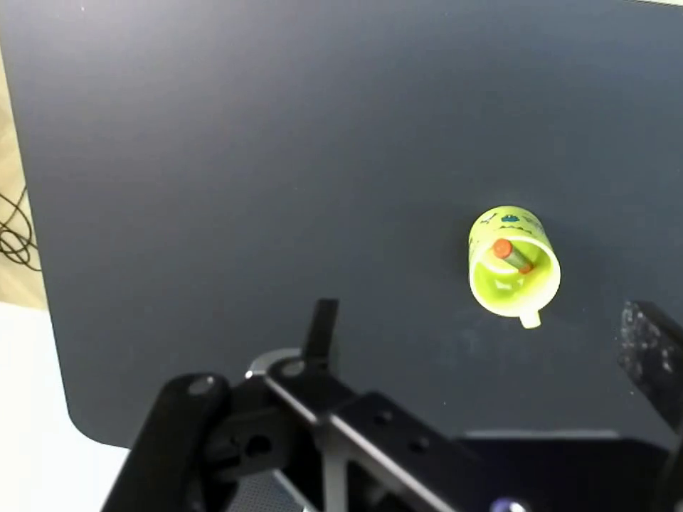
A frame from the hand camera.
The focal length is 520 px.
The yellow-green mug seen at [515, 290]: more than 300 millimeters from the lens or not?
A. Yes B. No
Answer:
A
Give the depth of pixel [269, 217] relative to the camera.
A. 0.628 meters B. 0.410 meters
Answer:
A
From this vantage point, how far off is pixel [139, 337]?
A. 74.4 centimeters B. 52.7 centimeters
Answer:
A
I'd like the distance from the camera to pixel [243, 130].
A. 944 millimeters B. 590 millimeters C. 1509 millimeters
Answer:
B
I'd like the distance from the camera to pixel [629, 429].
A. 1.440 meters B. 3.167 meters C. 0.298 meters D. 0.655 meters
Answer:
D
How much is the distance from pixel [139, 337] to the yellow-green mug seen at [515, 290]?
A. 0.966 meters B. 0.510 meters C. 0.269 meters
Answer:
B
